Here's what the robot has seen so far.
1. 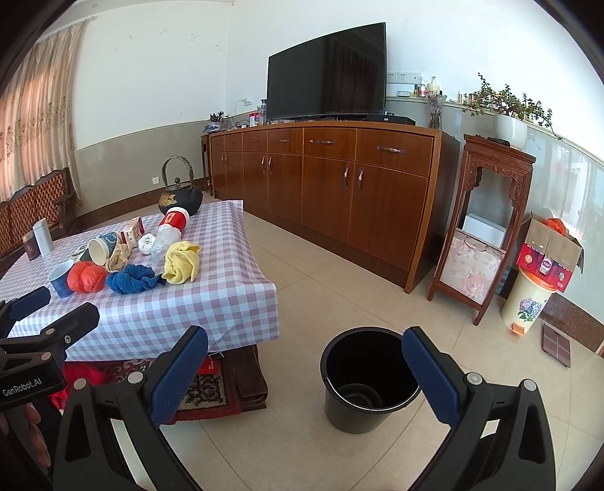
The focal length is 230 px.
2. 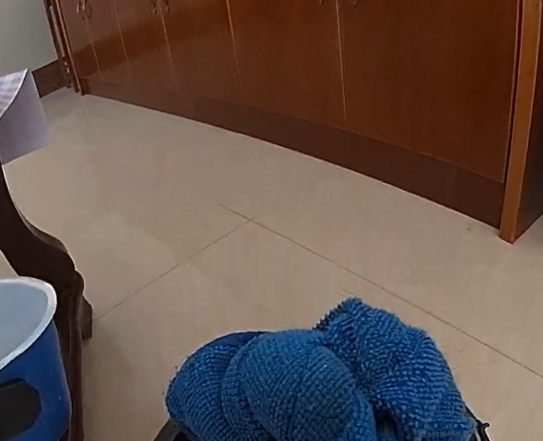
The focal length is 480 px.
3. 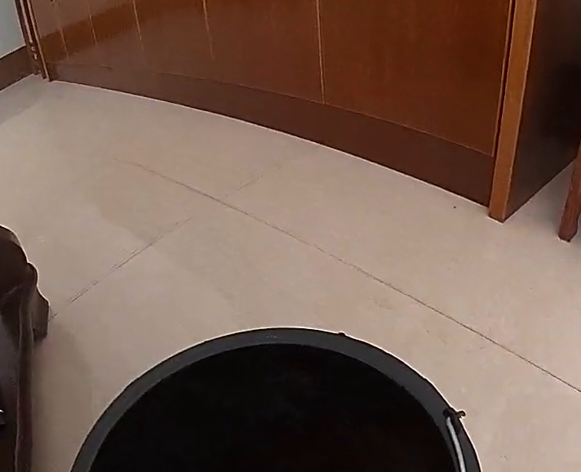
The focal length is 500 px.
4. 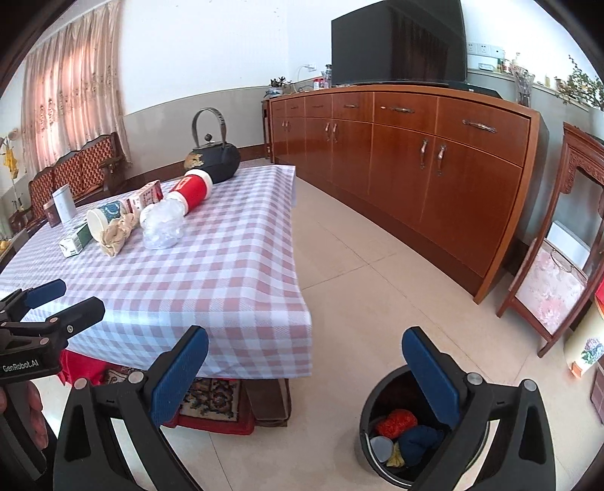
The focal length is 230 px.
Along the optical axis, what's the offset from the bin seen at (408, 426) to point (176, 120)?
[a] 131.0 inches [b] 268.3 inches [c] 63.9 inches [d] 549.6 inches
[c] 63.9 inches

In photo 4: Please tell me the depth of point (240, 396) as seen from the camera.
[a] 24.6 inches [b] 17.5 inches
[b] 17.5 inches

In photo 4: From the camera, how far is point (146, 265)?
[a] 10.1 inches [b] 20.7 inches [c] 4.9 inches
[a] 10.1 inches

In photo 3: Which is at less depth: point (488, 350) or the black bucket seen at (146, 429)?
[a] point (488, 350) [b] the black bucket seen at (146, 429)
[b] the black bucket seen at (146, 429)

